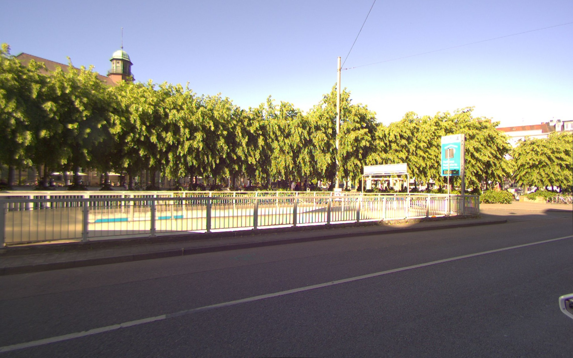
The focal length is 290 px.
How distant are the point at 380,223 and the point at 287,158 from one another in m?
10.8

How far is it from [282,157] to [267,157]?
4.76ft

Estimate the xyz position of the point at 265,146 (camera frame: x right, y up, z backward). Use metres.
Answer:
(-1.67, 2.42, -21.41)

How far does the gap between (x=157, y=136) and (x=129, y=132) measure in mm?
1672

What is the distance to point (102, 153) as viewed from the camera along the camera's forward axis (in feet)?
56.8

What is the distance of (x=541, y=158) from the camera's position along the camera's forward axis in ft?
94.3

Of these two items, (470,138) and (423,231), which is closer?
(423,231)

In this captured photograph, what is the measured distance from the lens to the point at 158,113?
1799cm

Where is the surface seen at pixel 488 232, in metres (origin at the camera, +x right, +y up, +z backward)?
(6.70, -1.64, -9.86)

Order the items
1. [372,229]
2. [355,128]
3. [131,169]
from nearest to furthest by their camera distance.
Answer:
[372,229] → [131,169] → [355,128]

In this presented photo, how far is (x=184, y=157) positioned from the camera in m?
18.4

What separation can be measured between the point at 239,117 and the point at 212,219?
10.9 metres

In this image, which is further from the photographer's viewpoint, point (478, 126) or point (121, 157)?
point (478, 126)

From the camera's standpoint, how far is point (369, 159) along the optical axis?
72.0 feet

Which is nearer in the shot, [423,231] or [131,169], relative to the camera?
[423,231]

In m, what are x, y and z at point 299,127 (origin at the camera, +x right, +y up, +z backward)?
(0.80, 3.77, -21.38)

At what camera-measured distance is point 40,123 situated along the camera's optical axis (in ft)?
46.9

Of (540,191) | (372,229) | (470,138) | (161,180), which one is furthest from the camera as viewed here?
(161,180)

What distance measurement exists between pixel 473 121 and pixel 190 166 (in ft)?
76.0

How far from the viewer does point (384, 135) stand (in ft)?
77.5

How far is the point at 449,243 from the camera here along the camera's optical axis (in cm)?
763

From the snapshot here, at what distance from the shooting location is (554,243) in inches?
309

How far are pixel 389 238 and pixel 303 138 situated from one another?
14.4 metres
